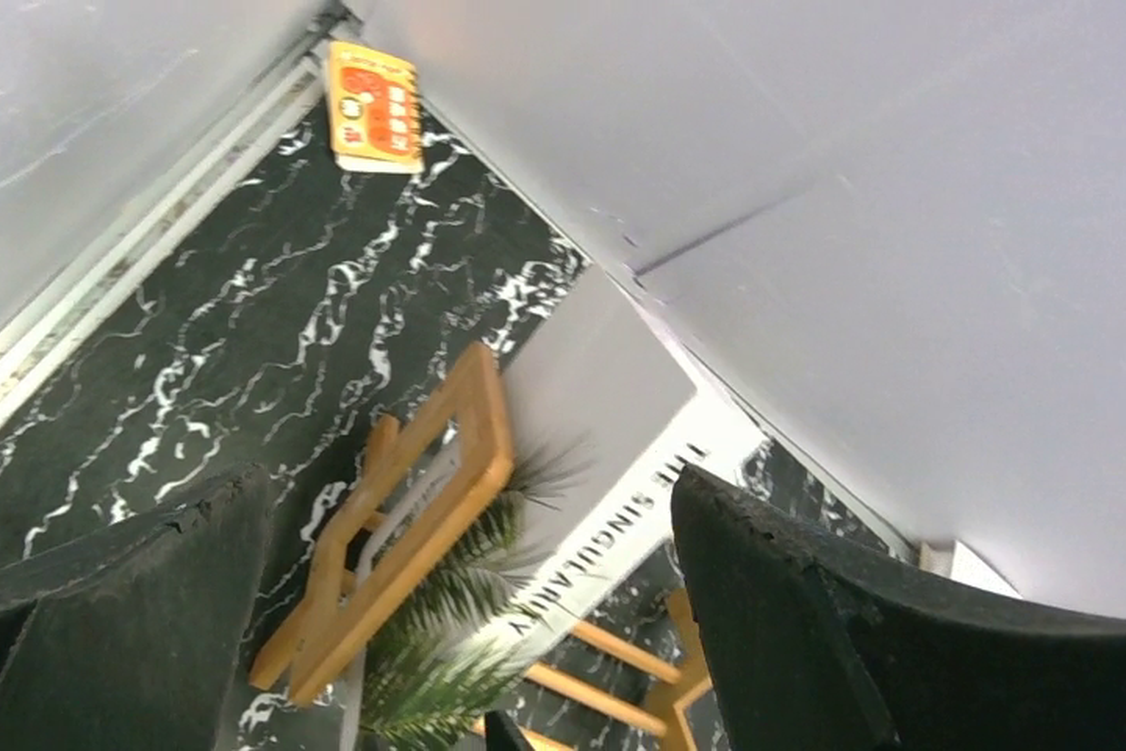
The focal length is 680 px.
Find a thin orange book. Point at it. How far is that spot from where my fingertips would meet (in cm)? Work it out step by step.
Where the fingertips would meet: at (469, 463), depth ~ 14.9 cm
Thin orange book: at (369, 77), depth ~ 59.5 cm
Forward = object depth - fingertip depth = 59.5 - 14.9 = 44.6 cm
Right of the fingertips ~ -9.5 cm
Down from the fingertips ~ -28.7 cm
Distance = sqrt(forward**2 + right**2 + down**2) = sqrt(44.6**2 + (-9.5)**2 + (-28.7)**2) = 53.9 cm
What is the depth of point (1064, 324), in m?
0.54
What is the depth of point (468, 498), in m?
0.32
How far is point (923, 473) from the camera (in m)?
0.76
